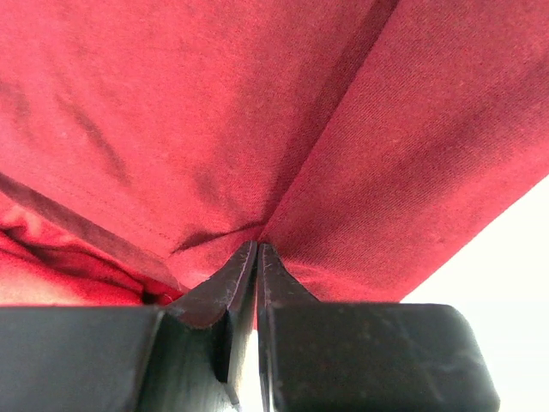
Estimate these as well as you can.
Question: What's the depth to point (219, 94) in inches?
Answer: About 5.1 inches.

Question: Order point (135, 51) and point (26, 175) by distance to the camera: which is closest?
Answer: Point (135, 51).

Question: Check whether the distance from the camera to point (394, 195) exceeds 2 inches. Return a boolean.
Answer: True

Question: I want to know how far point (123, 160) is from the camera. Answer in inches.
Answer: About 6.1 inches.

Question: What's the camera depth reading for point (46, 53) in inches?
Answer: About 5.3 inches.

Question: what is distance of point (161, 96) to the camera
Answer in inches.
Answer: About 5.4 inches.

